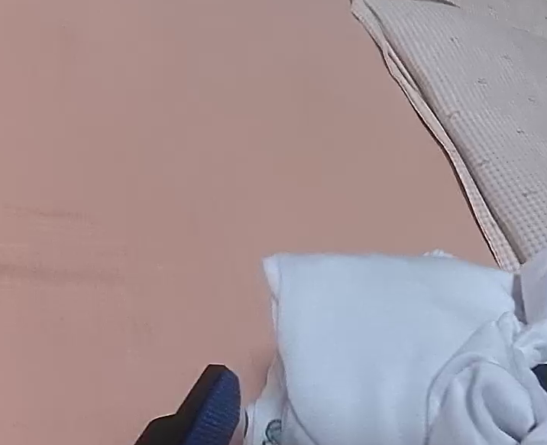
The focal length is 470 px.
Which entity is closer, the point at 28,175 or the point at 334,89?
the point at 28,175

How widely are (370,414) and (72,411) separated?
13.5 centimetres

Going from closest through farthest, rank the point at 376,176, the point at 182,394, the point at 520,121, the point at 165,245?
the point at 182,394 → the point at 165,245 → the point at 376,176 → the point at 520,121

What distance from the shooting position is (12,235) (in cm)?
20.2

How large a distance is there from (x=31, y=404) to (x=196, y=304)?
3.63 inches

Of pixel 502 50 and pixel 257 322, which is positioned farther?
pixel 502 50

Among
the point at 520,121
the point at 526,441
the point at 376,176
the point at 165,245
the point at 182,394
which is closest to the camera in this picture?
the point at 526,441

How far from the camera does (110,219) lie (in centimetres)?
23.0

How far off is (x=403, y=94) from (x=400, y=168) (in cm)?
10.5

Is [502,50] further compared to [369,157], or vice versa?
[502,50]

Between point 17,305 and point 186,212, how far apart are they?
103 millimetres

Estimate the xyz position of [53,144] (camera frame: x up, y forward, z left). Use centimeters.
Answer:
(4.2, 23.9, 12.1)

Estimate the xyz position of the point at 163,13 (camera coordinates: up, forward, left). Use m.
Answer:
(0.161, 0.341, 0.092)

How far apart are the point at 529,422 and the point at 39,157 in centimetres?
24.4

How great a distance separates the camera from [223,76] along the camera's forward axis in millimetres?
327

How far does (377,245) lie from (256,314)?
0.099m

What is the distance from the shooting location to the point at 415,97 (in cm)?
41.0

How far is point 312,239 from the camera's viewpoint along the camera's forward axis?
276 millimetres

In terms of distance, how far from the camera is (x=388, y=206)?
32.0 cm

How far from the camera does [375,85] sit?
0.405 metres

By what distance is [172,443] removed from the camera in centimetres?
8.2

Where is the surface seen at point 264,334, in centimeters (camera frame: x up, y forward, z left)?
(-5.4, 23.0, 0.5)

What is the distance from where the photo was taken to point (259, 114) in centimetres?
31.9
